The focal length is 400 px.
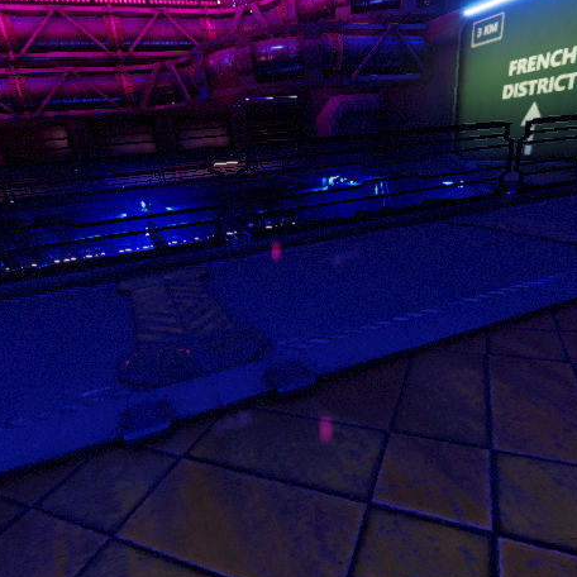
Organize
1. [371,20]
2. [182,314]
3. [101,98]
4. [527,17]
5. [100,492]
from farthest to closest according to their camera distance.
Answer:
[371,20]
[101,98]
[527,17]
[182,314]
[100,492]

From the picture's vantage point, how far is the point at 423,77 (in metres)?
20.3

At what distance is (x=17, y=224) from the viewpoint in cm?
1364

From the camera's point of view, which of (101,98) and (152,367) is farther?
(101,98)

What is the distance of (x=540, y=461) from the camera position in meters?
1.61

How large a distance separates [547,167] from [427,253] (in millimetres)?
14111

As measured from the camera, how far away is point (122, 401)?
2.26 meters

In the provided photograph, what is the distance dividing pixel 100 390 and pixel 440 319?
7.94 ft

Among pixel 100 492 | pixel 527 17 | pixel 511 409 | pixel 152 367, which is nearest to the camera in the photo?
pixel 100 492

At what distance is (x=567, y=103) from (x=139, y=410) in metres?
17.2

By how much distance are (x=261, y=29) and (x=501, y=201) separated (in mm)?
14825

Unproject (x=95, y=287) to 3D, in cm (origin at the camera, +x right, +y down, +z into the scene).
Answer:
(-232, 2, 496)

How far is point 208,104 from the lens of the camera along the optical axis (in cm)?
2495

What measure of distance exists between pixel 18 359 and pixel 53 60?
25.8 metres

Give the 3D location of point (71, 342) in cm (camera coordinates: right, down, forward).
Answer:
(-186, 48, 349)

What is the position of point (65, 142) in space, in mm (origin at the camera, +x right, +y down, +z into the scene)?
(-13620, -8752, 26105)

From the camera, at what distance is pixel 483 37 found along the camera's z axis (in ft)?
55.1

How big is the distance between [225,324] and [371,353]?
1.43 m

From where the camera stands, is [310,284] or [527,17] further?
[527,17]

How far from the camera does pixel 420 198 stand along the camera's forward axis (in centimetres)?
2282

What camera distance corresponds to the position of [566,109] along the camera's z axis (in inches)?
560

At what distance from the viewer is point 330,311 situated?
360cm

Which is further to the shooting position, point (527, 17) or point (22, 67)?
point (22, 67)
